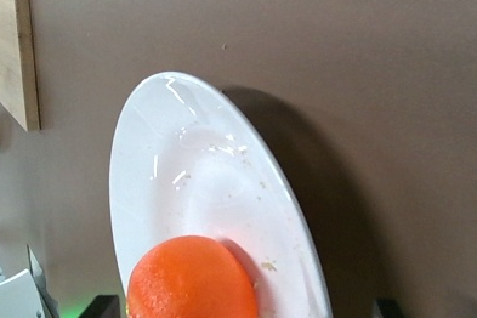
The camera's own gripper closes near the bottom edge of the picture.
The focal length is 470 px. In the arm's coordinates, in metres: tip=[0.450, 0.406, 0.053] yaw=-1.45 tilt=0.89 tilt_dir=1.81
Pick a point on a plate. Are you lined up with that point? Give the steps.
Plate: at (196, 170)
Going straight down, the gripper lands at: (309, 285)
Error right in the picture: about -0.121 m
Error up in the picture: about 0.017 m
Picture right, in the arm's axes = (cos(yaw), sin(yaw)) = (cos(-1.45), sin(-1.45)) = (0.121, -0.993)
Picture up, in the arm's axes = (-sin(yaw), cos(yaw)) = (0.993, 0.121)
Move = error right * picture right + error up * picture up = -0.121 * (0.121, -0.993) + 0.017 * (0.993, 0.121) = (0.002, 0.122) m
Goal = tip + move = (0.450, 0.406) + (0.002, 0.122) = (0.452, 0.528) m
Length of the move = sqrt(0.002^2 + 0.122^2) = 0.122 m
Lined up (within 0.02 m)? 0.122 >= 0.02, so no
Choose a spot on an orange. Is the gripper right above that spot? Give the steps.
Orange: at (189, 291)
Going straight down, the gripper lands at: (309, 285)
Error right in the picture: about -0.068 m
Error up in the picture: about -0.027 m
Picture right, in the arm's axes = (cos(yaw), sin(yaw)) = (cos(-1.45), sin(-1.45)) = (0.121, -0.993)
Picture up, in the arm's axes = (-sin(yaw), cos(yaw)) = (0.993, 0.121)
Move = error right * picture right + error up * picture up = -0.068 * (0.121, -0.993) + (-0.027) * (0.993, 0.121) = (-0.035, 0.064) m
Goal = tip + move = (0.450, 0.406) + (-0.035, 0.064) = (0.415, 0.470) m
Length of the move = sqrt((-0.035)^2 + 0.064^2) = 0.073 m
Lined up (within 0.02 m)? 0.073 >= 0.02, so no
